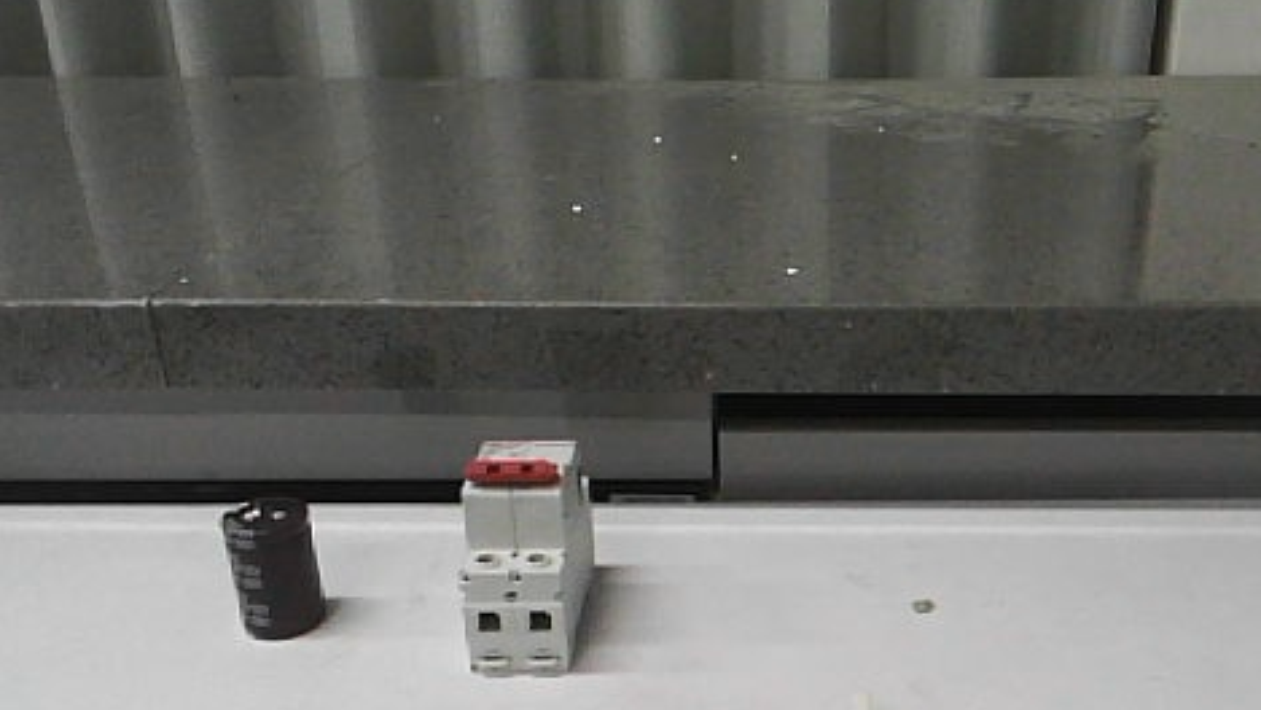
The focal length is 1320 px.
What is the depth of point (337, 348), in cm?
54.3
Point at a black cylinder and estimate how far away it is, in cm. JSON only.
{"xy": [267, 533], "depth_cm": 47.6}
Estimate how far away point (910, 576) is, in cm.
53.2
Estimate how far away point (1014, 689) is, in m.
0.463
